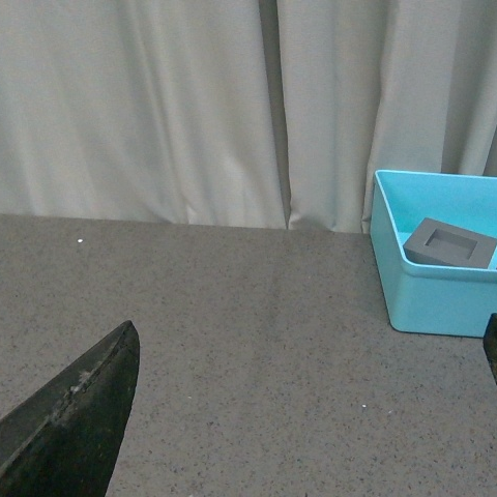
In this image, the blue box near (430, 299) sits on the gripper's right.
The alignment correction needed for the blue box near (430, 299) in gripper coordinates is 6.4 inches right and 7.6 inches down.
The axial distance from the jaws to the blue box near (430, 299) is 10.9 inches.
